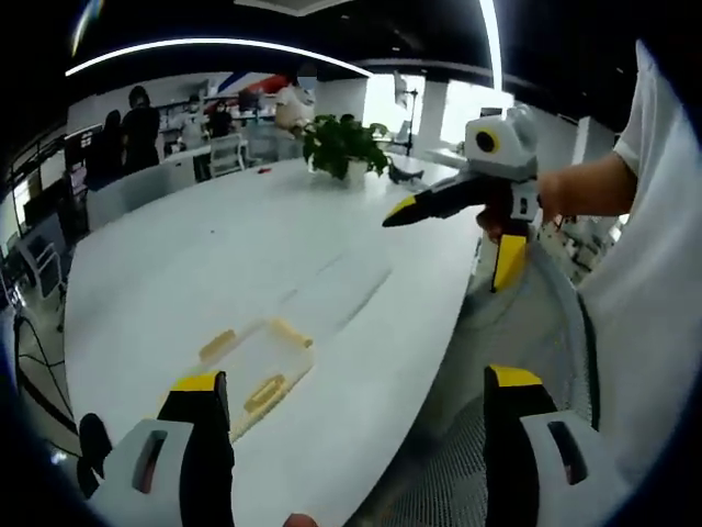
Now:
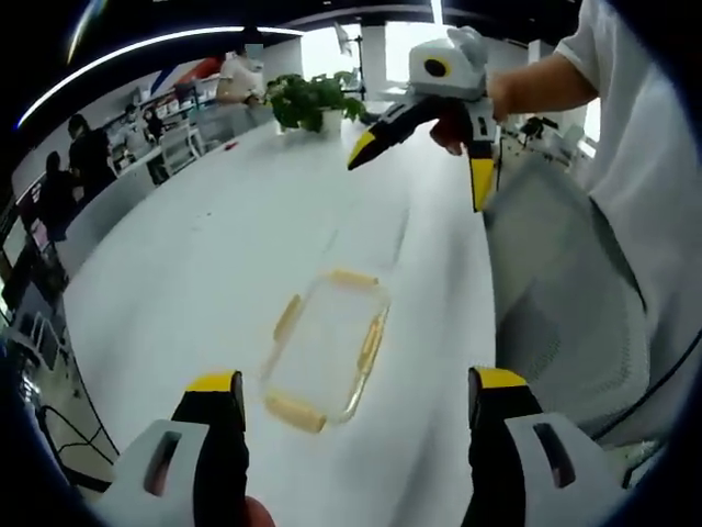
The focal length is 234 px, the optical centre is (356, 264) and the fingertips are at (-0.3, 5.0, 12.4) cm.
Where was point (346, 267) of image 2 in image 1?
[287, 321]
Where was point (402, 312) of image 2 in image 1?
[317, 379]
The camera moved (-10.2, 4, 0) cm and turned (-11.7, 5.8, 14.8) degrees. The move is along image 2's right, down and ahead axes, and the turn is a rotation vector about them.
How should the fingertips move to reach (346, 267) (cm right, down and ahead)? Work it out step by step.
Match in image 1: (287, 321)
Lens distortion: small
Without the rotation = (287, 321) rotated by (11.7, -5.8, -14.8) degrees = (275, 292)
Shift in x = 275 − 346 = -71 px
Pixels from centre = 275 − 356 = -81 px
Depth = (focal length × move right − pixels from centre × move ahead) ÷ shift = (234 × (-10.2) − (-81) × 0) ÷ (-71) = (-2386.8 − 0) ÷ (-71) = -2386.8 ÷ (-71) = 33.6 cm
Right of the camera ≈ -1.6 cm
Down from the camera ≈ 0.4 cm
From the fingertips = (right, down, depth) − fingertips = (-1.6, 0.4, 33.6) − (-0.3, 5.0, 12.4) = (-1.3, -4.6, 21.2) cm
Is that point where the fingertips would close? no
